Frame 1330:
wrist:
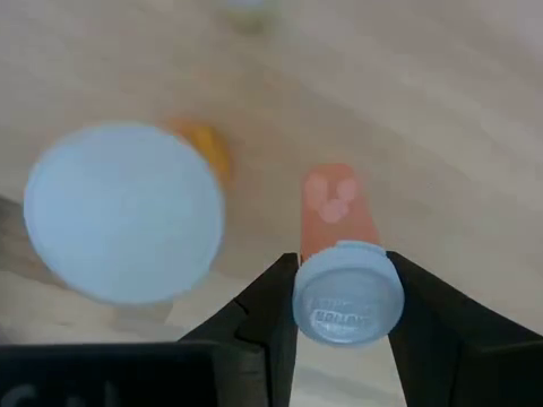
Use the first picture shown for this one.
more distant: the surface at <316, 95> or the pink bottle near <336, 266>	The surface at <316, 95>
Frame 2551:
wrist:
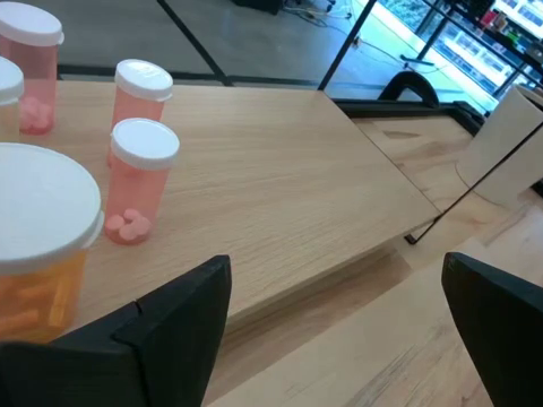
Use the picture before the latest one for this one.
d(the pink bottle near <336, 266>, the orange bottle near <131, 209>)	2 inches
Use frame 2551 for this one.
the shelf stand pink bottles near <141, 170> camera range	6 inches
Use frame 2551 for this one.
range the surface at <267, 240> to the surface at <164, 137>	4 inches
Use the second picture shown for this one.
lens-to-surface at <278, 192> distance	11 inches
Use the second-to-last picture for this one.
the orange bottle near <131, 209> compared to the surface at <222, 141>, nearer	The orange bottle near <131, 209>
